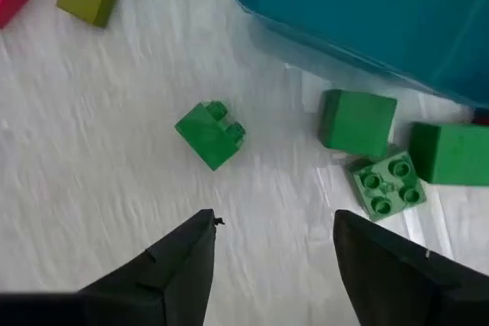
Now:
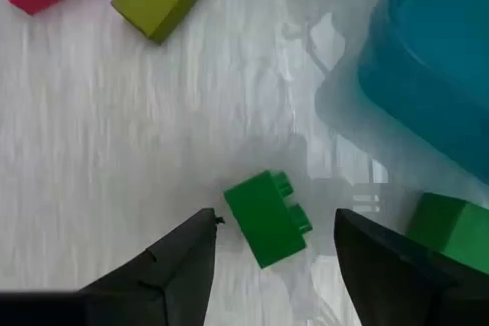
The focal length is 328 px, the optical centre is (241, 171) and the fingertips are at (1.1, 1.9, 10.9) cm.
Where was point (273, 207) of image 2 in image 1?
[211, 128]
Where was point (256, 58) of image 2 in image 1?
[179, 18]
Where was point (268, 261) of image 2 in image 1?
[217, 165]
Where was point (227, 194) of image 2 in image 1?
[177, 127]
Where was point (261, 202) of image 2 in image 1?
[203, 128]
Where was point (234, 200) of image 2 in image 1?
[184, 130]
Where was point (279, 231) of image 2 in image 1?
[219, 144]
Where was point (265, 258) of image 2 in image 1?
[214, 164]
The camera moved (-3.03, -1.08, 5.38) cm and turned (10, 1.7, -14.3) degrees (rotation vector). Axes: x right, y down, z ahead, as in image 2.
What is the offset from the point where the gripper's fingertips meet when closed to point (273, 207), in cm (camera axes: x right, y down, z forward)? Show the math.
Same point in image 1: (211, 128)
Lens distortion: small
Corrected for the turn = (211, 128) rotated by (-10, -1.7, 14.3) degrees = (206, 178)
Disparity in x = 206 - 273 = -67 px
Pixels from centre = 206 - 241 = -35 px
Depth = (focal length * move right - pixels from centre * move ahead) / disparity = (328 * (-3.03) - (-35) * 5.38) / (-67) = (-993.84 - (-188.3)) / (-67) = -805.54 / (-67) = 12.0 cm
Right of the camera = (x - centre x) * depth / focal length = (273 - 241) * 12.0 / 328 = 1.2 cm
Down from the camera = (y - centre y) * depth / focal length = (207 - 171) * 12.0 / 328 = 1.3 cm
Offset = (right, down, depth) - fingertips = (1.2, 1.3, 12.0) - (1.1, 1.9, 10.9) = (0.1, -0.6, 1.1) cm
Between the fingers? maybe
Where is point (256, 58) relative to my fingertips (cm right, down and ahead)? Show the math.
Same point in image 1: (179, 18)
Lens distortion: small
Corrected for the turn = (179, 18) rotated by (-10, -1.7, 14.3) degrees = (204, 71)
Disparity in x = 204 - 256 = -52 px
Pixels from centre = 204 - 241 = -37 px
Depth = (focal length * move right - pixels from centre * move ahead) / disparity = (328 * (-3.03) - (-37) * 5.38) / (-52) = (-993.84 - (-199.06)) / (-52) = -794.78 / (-52) = 15.3 cm
Right of the camera = (x - centre x) * depth / focal length = (256 - 241) * 15.3 / 328 = 0.7 cm
Down from the camera = (y - centre y) * depth / focal length = (58 - 171) * 15.3 / 328 = -5.3 cm
Offset = (right, down, depth) - fingertips = (0.7, -5.3, 15.3) - (1.1, 1.9, 10.9) = (-0.4, -7.2, 4.4) cm
Between the fingers? no
